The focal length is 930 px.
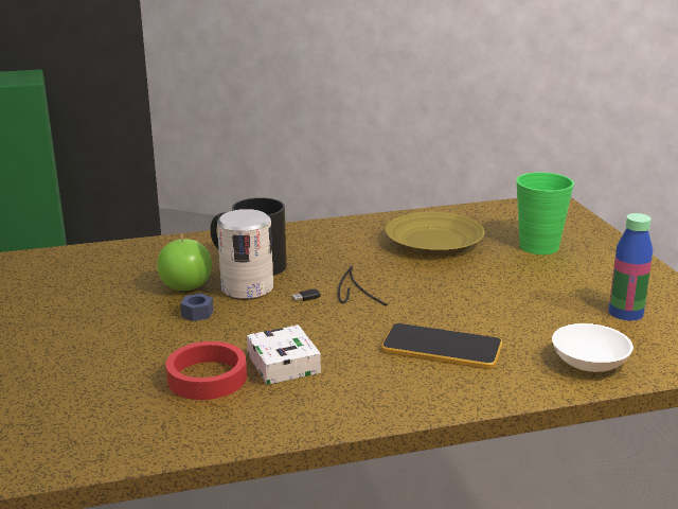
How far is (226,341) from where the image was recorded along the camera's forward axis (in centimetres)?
118.6

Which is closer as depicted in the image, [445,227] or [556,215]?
[556,215]

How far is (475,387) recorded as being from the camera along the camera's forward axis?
1084 mm

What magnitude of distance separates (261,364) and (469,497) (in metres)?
1.336

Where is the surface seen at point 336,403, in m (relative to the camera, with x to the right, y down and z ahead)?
(-0.003, 0.169, 1.055)

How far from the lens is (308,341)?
1.127 m

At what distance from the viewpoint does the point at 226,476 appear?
96.6 centimetres

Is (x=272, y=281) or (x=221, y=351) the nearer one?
(x=221, y=351)

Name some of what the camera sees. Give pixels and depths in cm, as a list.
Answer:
- bottle (631, 269): 120.3 cm
- phone (443, 346): 115.7 cm
- bowl (591, 347): 115.7 cm
- can (245, 253): 126.2 cm

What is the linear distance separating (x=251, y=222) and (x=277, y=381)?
26.2 centimetres

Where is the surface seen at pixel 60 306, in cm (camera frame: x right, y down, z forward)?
(-38.4, 7.2, 127.8)

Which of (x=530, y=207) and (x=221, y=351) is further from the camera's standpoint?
(x=530, y=207)

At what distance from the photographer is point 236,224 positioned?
125.9cm

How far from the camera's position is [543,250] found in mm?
1425

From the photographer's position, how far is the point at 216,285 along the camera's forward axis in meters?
1.336

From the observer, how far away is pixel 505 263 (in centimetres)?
140.1

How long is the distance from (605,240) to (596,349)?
0.370 meters

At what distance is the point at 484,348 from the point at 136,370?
428 millimetres
